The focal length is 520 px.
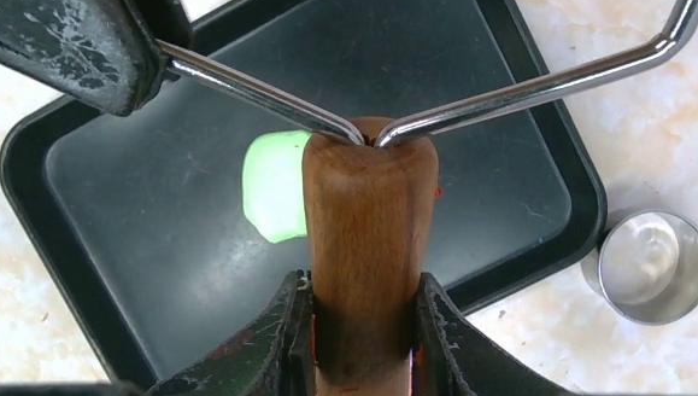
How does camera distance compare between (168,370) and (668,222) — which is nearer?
(668,222)

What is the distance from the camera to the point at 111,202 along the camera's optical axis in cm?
37.0

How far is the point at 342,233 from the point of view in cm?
10.2

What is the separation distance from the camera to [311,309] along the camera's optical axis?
0.118 meters

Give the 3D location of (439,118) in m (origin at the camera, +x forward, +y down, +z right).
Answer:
(0.099, -0.015, 0.017)

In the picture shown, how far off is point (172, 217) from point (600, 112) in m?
0.296

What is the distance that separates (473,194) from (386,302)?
24.3cm

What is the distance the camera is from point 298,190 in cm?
33.0

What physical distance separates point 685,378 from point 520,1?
27.7 cm

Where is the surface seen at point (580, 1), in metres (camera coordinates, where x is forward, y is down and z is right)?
(0.327, -0.126, 0.149)

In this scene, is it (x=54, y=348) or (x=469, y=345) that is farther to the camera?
(x=54, y=348)

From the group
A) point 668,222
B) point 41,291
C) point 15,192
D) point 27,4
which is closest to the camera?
point 27,4

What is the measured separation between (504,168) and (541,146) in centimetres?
2.8

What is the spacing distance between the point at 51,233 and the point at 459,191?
27.6cm

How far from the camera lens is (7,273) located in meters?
0.383

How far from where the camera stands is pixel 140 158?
365 millimetres

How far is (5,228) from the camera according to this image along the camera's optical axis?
1.249ft

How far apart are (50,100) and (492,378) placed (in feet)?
1.256

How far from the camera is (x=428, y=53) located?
0.339 metres

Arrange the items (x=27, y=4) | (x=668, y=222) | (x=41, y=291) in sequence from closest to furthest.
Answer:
(x=27, y=4)
(x=668, y=222)
(x=41, y=291)

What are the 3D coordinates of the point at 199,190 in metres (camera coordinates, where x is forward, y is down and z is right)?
(0.363, -0.005, -0.101)

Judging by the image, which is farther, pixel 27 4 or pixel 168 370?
pixel 168 370

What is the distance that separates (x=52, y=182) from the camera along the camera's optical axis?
373mm
